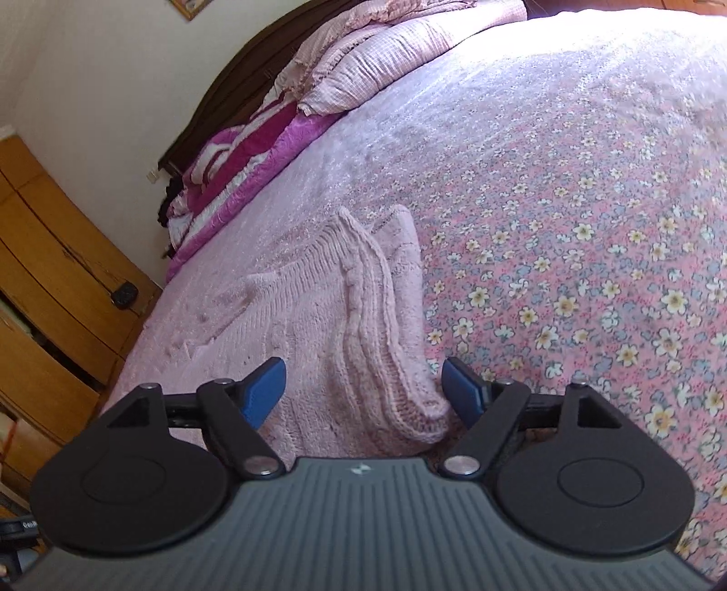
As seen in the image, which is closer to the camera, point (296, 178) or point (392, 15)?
point (296, 178)

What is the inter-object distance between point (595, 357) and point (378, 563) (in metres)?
0.114

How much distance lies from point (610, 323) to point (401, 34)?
1178mm

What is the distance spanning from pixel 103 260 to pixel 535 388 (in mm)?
2935

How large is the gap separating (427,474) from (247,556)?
0.113 ft

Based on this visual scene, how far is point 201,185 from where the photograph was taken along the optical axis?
5.885 ft

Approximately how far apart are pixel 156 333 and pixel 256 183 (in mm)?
622

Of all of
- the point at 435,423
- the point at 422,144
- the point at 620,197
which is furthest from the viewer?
the point at 422,144

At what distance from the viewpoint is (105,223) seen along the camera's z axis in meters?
2.162

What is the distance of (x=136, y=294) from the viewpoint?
7.257 ft

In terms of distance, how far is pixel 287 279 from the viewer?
0.993 ft

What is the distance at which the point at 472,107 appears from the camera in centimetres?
37.9

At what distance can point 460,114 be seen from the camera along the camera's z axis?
1.278 feet

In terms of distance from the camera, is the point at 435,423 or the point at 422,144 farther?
the point at 422,144

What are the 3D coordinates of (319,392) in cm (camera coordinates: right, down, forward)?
(-2.3, 5.7, 17.3)

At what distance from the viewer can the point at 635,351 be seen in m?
0.095

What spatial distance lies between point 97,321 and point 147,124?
1.414 m

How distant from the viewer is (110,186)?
1.994 metres

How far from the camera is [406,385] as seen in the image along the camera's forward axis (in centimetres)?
13.7

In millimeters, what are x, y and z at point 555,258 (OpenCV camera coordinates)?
(98, -13, 152)

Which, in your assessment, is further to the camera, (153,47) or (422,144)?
(153,47)

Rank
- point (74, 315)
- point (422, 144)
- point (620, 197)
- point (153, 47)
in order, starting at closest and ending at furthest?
point (620, 197), point (422, 144), point (153, 47), point (74, 315)

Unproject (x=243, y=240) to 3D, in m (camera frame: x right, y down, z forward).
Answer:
(-0.253, -0.093, 0.685)
